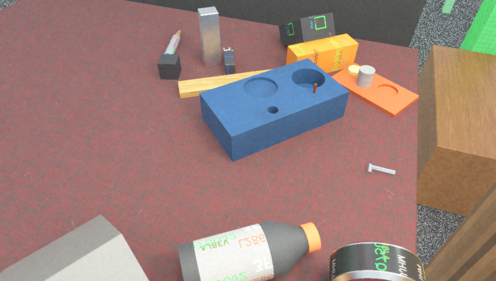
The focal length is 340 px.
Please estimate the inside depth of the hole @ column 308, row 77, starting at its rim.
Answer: 3 cm
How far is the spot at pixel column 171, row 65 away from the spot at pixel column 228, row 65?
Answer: 10 cm
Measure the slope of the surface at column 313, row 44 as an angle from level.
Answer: 0 deg
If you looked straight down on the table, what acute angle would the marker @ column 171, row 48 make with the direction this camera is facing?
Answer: 5 deg
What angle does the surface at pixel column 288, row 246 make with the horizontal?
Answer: 41 deg
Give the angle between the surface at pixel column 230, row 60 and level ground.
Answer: 0 deg
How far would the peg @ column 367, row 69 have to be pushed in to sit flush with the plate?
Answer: 3 cm
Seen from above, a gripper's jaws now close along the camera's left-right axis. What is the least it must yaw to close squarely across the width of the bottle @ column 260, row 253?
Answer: 73 deg
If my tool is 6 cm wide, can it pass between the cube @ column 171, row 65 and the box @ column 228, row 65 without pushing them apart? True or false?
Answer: true
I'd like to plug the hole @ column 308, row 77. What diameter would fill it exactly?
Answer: 5 cm
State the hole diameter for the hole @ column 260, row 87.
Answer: 5 cm
